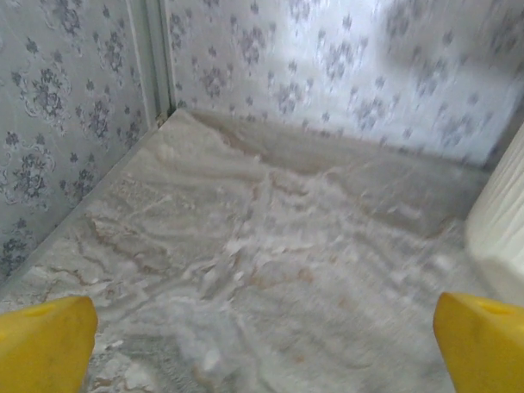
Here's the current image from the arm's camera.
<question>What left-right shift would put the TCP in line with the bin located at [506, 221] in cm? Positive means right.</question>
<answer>20.8</answer>
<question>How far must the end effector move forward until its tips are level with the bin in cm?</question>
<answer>17.8</answer>
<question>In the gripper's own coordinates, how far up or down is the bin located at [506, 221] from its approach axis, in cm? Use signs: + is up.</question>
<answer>-7.7</answer>
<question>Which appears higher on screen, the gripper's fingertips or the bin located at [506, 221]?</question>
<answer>the bin located at [506, 221]</answer>
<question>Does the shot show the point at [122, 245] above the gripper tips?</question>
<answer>yes</answer>
